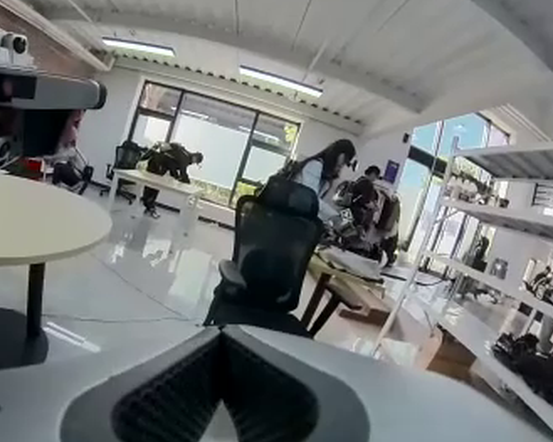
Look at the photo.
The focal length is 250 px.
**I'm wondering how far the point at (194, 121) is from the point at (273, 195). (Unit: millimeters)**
Roughly 4064 millimeters in a straight line.

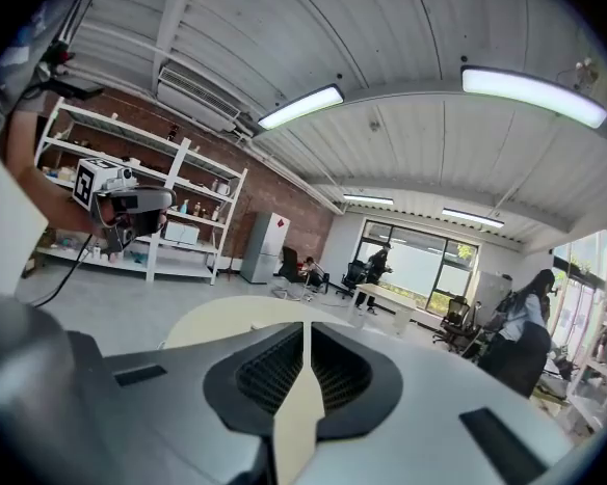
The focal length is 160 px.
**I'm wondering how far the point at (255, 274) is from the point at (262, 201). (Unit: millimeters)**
Roughly 1646 millimeters in a straight line.

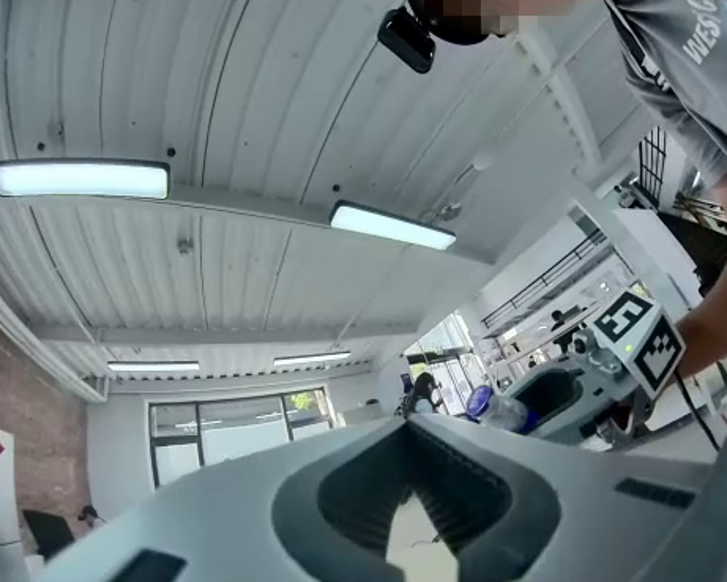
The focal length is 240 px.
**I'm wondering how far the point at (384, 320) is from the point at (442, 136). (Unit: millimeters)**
Roughly 3215 millimeters in a straight line.

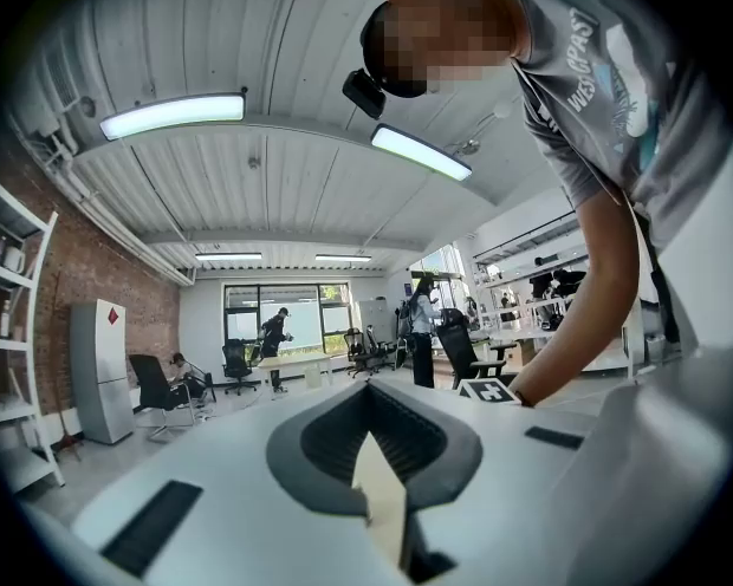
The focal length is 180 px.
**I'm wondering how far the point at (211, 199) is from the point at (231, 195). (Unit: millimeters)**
Roughly 296 millimeters in a straight line.

